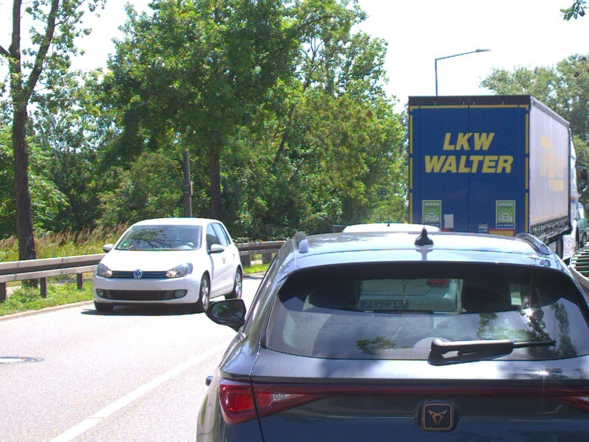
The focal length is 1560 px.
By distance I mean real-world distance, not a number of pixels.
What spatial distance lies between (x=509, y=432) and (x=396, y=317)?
54 cm

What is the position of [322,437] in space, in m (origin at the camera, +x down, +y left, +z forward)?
(0.70, -0.09, 5.08)

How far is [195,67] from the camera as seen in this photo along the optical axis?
37.9 meters

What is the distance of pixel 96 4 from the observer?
28436 millimetres

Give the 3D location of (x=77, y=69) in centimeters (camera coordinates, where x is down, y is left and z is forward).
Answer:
(-263, 378, 2714)

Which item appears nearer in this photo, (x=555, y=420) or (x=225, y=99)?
(x=555, y=420)

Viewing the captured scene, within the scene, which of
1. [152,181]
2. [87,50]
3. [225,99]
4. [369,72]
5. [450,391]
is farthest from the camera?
[369,72]

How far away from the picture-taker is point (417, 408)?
504 cm

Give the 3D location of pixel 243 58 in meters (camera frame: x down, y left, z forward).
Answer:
(-4.03, 1.27, 38.85)

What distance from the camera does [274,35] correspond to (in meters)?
39.1

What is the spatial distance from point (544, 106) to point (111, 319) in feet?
41.7

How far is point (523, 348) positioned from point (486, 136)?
27672 mm

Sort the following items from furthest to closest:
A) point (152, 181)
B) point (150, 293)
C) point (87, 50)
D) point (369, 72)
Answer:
point (369, 72), point (152, 181), point (87, 50), point (150, 293)

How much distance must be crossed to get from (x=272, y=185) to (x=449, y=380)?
48.7 m

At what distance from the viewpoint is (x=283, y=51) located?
133ft

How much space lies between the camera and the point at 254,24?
1574 inches

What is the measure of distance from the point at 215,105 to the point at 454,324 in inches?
1364

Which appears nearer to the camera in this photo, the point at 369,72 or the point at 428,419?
the point at 428,419

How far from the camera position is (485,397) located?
16.4 feet

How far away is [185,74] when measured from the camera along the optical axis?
38378 millimetres

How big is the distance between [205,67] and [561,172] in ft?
29.3

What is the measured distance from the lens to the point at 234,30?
38706 mm

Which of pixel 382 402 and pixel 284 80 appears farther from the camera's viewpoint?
pixel 284 80
